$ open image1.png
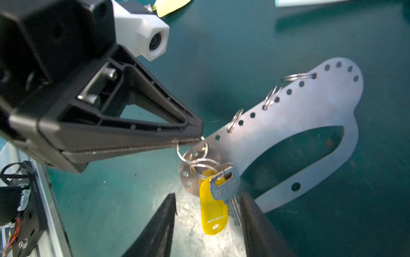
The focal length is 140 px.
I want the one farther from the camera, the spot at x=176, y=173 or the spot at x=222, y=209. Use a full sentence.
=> Of the two, the spot at x=176, y=173 and the spot at x=222, y=209, the farther is the spot at x=176, y=173.
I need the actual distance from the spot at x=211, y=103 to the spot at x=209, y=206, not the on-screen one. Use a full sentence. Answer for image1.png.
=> distance from the spot at x=211, y=103 to the spot at x=209, y=206 is roughly 11.4 cm
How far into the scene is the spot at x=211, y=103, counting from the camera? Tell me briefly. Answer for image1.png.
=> The depth of the spot at x=211, y=103 is 18.8 cm.
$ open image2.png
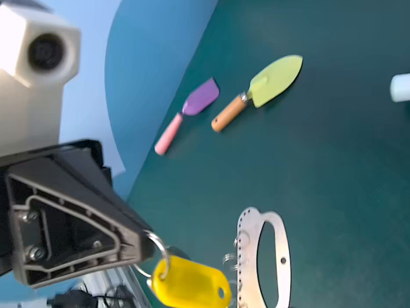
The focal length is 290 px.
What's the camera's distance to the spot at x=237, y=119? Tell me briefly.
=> The depth of the spot at x=237, y=119 is 52.9 cm.
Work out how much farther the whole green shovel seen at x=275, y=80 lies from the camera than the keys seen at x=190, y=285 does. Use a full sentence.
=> With the keys seen at x=190, y=285 set to zero depth, the whole green shovel seen at x=275, y=80 sits at 32.9 cm.
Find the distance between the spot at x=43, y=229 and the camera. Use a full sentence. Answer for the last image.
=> The range from the camera to the spot at x=43, y=229 is 15.7 cm.
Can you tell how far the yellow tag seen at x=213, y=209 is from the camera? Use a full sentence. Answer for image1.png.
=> The yellow tag seen at x=213, y=209 appears at a camera distance of 10.6 cm.
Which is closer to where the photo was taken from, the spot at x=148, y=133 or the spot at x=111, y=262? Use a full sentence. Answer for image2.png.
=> Of the spot at x=148, y=133 and the spot at x=111, y=262, the shallower in depth is the spot at x=111, y=262.
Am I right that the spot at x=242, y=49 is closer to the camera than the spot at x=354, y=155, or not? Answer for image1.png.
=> No.
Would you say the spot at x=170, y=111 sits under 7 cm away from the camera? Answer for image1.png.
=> No.
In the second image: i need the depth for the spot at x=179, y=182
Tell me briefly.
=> The depth of the spot at x=179, y=182 is 60.4 cm.
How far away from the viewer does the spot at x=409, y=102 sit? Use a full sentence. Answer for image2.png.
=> The estimated depth of the spot at x=409, y=102 from the camera is 30.4 cm.
